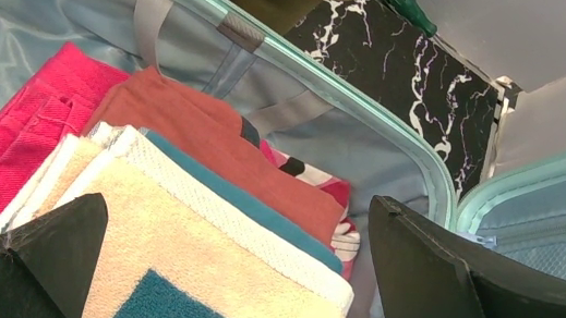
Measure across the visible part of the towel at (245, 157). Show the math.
Physical size: about 17.9 cm
Endpoints: (117, 86), (342, 211)
Size in the image = sqrt((342 - 117)^2 + (211 - 86)^2) = 257 px
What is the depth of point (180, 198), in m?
0.241
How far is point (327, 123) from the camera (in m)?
0.367
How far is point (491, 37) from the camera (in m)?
0.572
